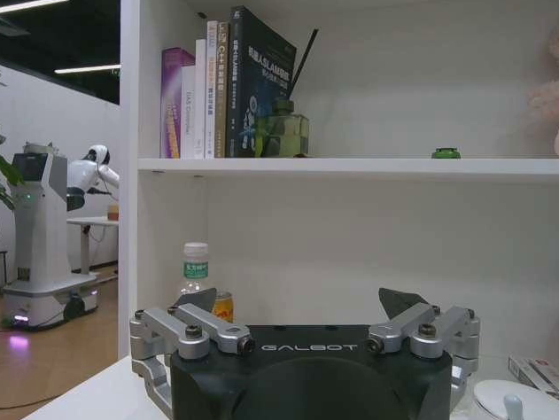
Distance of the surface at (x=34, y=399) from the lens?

approximately 1704 mm

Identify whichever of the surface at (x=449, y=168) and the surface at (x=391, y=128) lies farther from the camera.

the surface at (x=391, y=128)

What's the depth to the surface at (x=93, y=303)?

approximately 2933 mm

